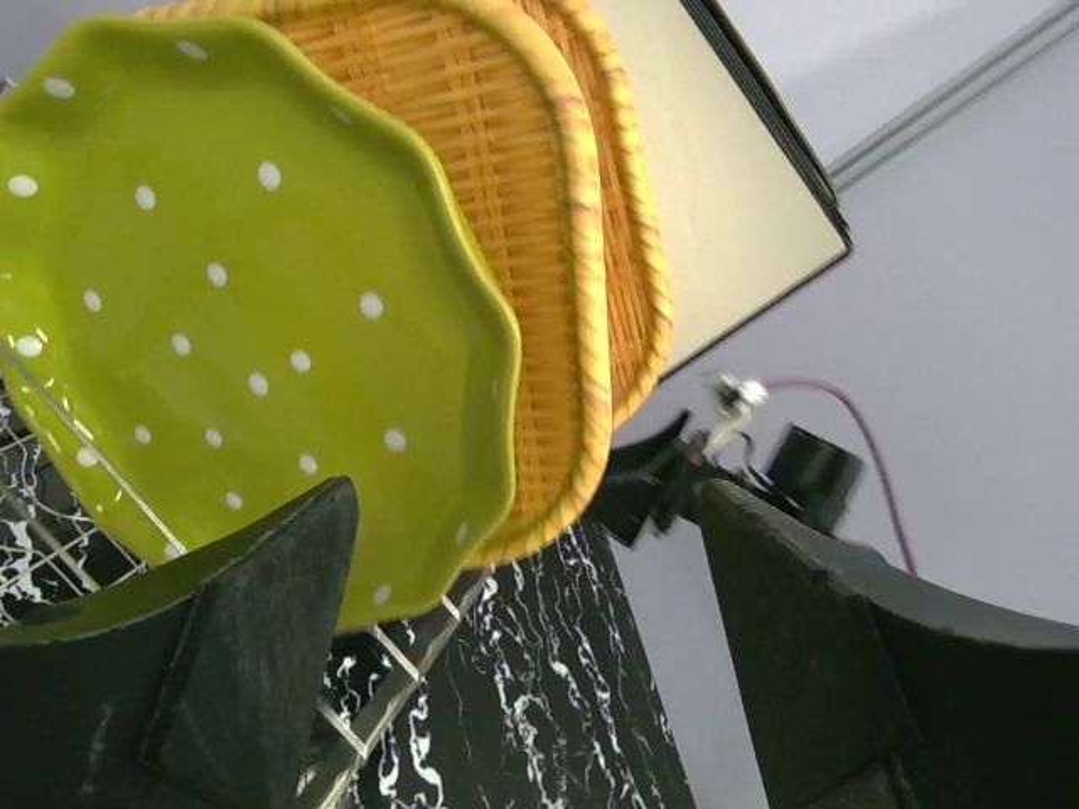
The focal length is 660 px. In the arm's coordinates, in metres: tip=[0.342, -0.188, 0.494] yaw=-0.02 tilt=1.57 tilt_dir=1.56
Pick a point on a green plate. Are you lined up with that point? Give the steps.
Green plate: at (248, 295)
Spot straight below the gripper: (16, 796)
Gap right in the image: about -0.062 m (measured in the arm's xy plane; from this camera angle, the point appears right of the landing spot)
Gap up in the image: about 0.078 m
Image right, in the arm's axes = (cos(yaw), sin(yaw)) = (cos(-0.02), sin(-0.02)) = (1.000, -0.020)
Image up, in the arm's axes = (-sin(yaw), cos(yaw)) = (0.020, 1.000)
Move = gap right * image right + gap up * image up = -0.062 * (1.000, -0.020) + 0.078 * (0.020, 1.000) = (-0.060, 0.079) m
Goal = tip + move = (0.342, -0.188) + (-0.060, 0.079) = (0.282, -0.109) m
Distance to move = sqrt((-0.060)^2 + 0.079^2) = 0.099 m
Lined up (within 0.02 m)? 0.099 >= 0.02, so no
